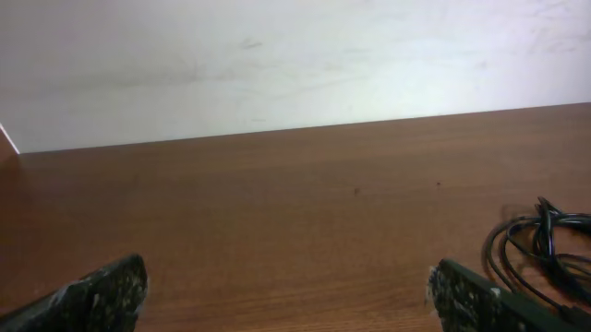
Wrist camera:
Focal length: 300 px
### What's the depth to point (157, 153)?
56.7 centimetres.

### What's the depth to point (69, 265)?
33.2 centimetres.

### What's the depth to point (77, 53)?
52.4 centimetres.

